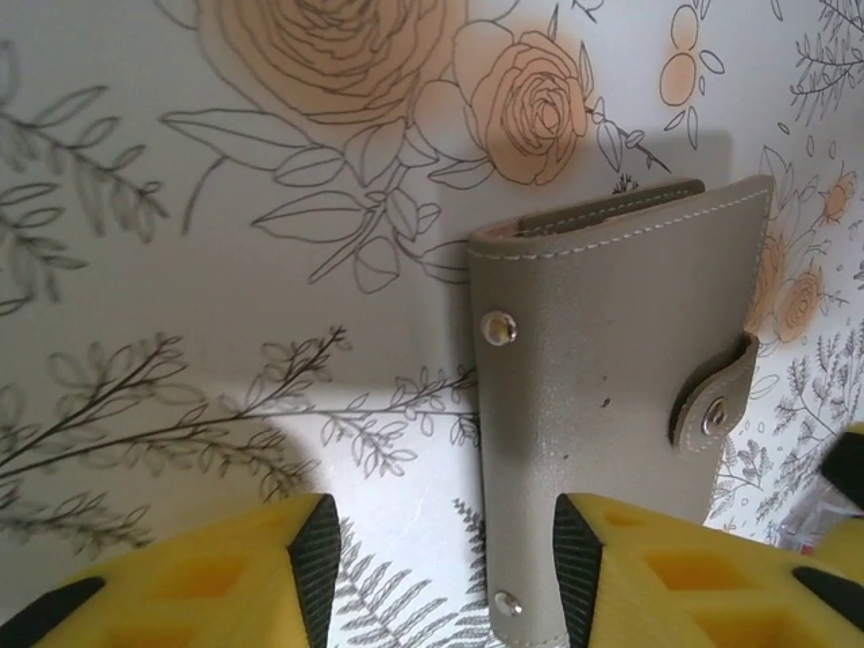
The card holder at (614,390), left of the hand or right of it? right
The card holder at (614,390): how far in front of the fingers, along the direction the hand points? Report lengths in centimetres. 2.0cm
